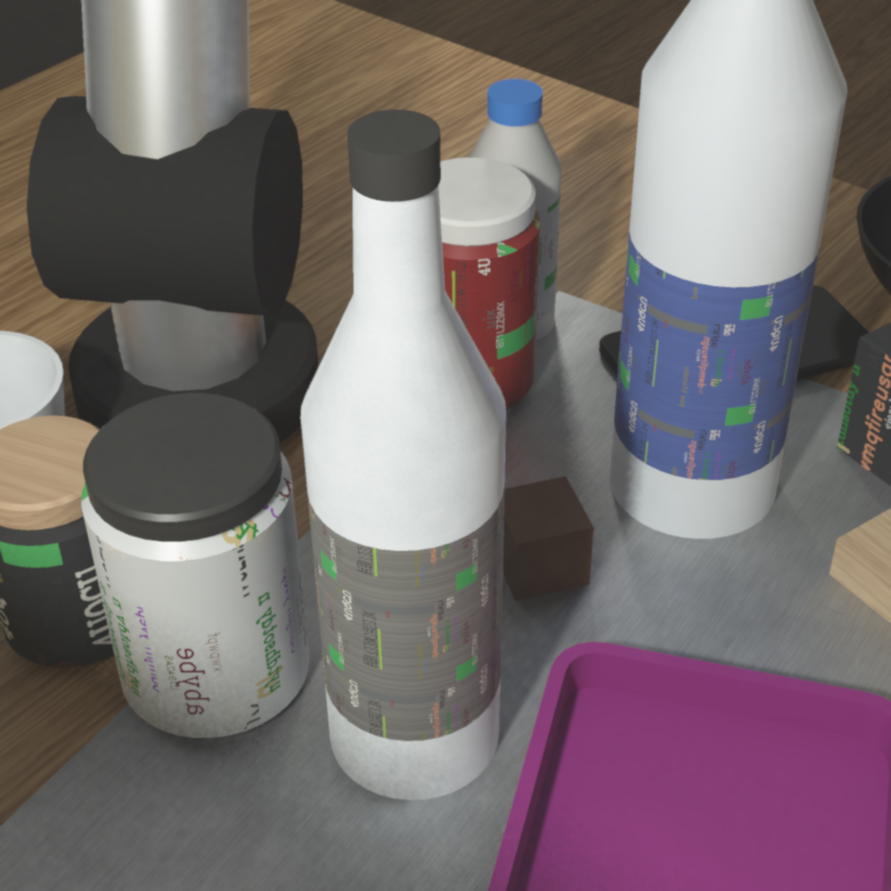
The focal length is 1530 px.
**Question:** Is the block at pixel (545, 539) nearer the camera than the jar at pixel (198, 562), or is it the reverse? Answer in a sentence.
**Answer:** Pretty sure it's the jar.

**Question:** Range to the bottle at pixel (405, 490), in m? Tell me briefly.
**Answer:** Roughly 0.541 meters.

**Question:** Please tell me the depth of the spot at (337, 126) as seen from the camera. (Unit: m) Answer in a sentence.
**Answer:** That's 1.110 meters.

